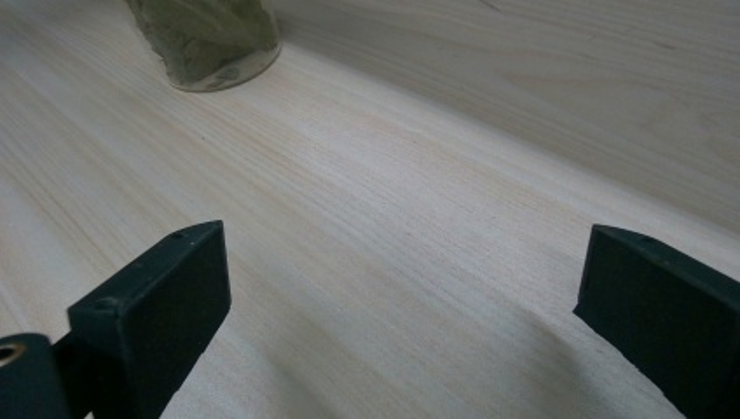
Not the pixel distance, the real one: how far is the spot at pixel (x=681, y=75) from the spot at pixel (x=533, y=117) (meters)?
around 0.07 m
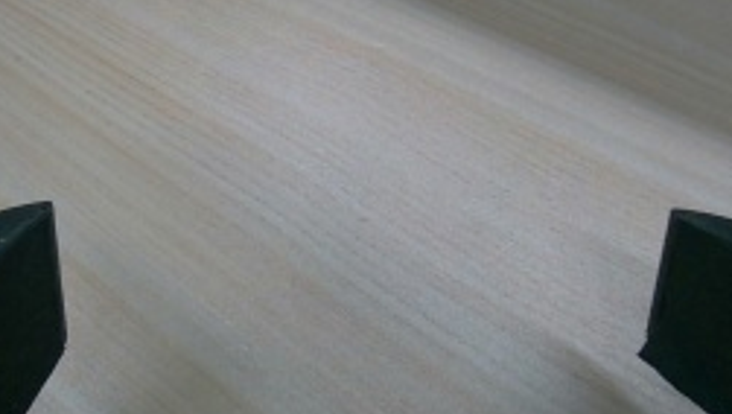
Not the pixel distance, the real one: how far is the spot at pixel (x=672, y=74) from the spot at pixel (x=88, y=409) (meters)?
around 0.14 m
